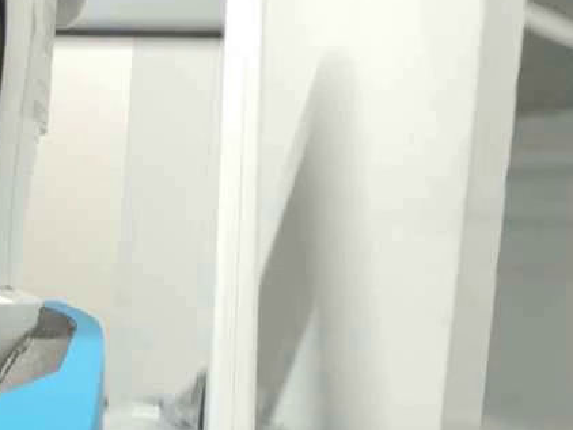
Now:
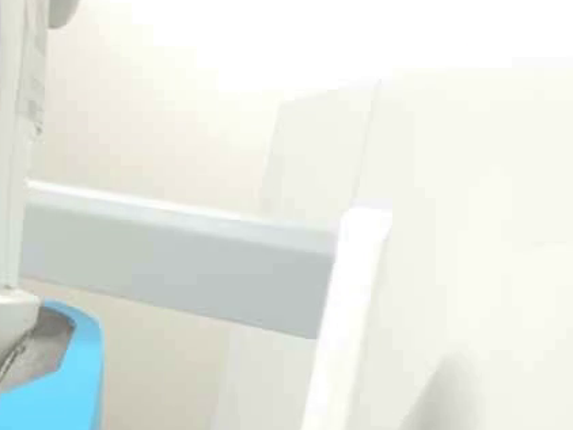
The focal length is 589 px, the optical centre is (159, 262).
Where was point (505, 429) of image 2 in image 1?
[389, 80]
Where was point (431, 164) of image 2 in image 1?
out of view
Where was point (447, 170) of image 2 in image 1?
out of view
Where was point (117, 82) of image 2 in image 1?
out of view
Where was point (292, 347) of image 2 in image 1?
[196, 145]
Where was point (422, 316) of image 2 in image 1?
[310, 41]
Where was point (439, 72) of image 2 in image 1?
out of view
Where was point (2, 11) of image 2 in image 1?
moved
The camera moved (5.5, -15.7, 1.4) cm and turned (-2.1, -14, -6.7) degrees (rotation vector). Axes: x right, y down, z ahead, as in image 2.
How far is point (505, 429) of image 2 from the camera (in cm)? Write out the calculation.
Match in image 1: (389, 80)
Lens distortion: small
With the camera's turn undone = (389, 80) rotated by (2.1, 14, 6.7) degrees = (607, 69)
Parallax in y = 69 - 429 = -360 px
Pixels from centre = 69 - 262 = -193 px
Depth = (focal length * move down - pixels from centre * move ahead) / parallax = (589 * (-15.7) - (-193) * 1.4) / (-360) = (-9247.3 - (-270.2)) / (-360) = -8977.1 / (-360) = 24.9 cm
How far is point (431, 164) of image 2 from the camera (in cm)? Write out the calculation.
Match in image 1: out of view, so can't triangulate
Depth by eye ~ 31.2 cm
